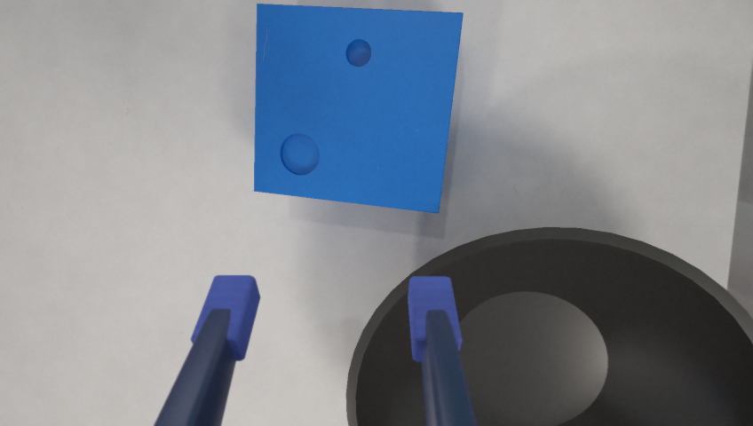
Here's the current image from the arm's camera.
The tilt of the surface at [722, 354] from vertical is 34 degrees.
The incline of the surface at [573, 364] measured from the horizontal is 0 degrees.
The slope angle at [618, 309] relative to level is 40 degrees.
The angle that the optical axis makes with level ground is 74 degrees.
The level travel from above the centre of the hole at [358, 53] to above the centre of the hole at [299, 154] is 2 in.
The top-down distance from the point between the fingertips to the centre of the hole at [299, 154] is 2 in.
